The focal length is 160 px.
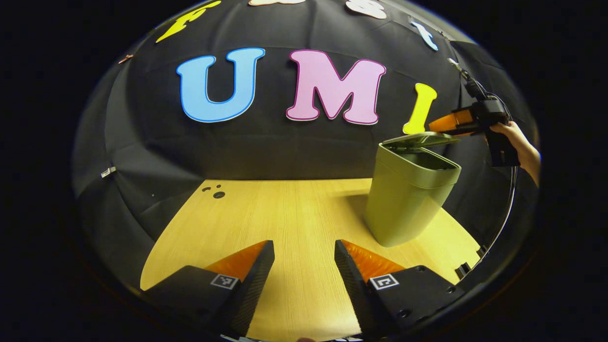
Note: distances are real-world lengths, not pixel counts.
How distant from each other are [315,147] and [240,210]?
1.225ft

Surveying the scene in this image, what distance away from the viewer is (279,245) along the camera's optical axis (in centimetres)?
38.2

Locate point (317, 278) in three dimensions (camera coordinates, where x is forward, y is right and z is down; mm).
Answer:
(286, 32, 287)

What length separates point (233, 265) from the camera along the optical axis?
0.092 meters

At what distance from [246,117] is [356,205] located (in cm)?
52.8

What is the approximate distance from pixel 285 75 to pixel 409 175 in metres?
0.446

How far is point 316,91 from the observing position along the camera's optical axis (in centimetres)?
42.8

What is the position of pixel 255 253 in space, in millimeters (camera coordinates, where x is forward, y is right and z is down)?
(118, -44, 84)

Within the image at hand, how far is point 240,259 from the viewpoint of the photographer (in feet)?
0.340

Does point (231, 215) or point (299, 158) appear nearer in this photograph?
point (231, 215)

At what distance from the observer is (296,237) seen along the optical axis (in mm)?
414

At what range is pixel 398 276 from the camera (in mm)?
62

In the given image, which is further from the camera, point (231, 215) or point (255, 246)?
point (231, 215)

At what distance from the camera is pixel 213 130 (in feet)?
1.550

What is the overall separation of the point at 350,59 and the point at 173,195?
987 mm

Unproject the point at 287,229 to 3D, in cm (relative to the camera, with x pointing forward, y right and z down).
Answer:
(44.1, -4.9, 20.1)

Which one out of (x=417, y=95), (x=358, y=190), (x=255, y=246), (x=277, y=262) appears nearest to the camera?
(x=255, y=246)

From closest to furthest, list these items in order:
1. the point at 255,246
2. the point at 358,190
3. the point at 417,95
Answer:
the point at 255,246, the point at 417,95, the point at 358,190

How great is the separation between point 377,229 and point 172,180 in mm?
863

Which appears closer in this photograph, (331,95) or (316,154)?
(331,95)

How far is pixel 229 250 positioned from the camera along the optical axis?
34.2 centimetres

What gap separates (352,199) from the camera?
23.35 inches

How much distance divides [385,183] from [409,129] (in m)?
0.327
